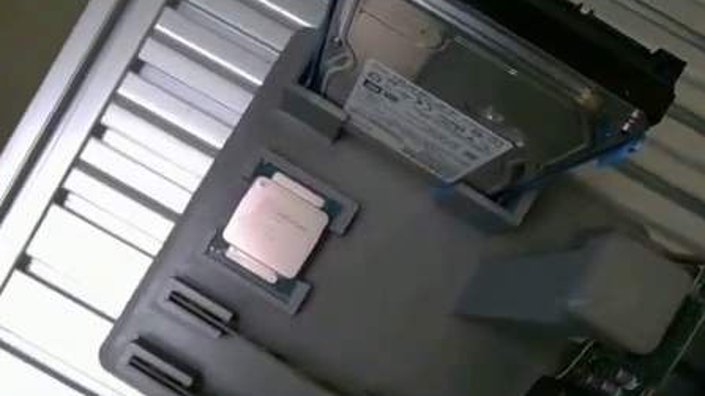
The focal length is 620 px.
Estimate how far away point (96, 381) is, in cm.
32.5
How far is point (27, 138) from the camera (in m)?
0.327
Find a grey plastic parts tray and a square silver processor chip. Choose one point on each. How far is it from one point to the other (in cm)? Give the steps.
Grey plastic parts tray: pixel (339, 374), depth ≈ 31.4 cm
Square silver processor chip: pixel (276, 224), depth ≈ 30.5 cm
Gap in the image plane ≈ 8.2 cm
Depth gap = 31.4 − 30.5 = 0.9 cm
Total distance = √(gap in the image plane² + depth gap²) = √(8.2² + 0.9²) = 8.2 cm
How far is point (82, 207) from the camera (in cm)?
33.0
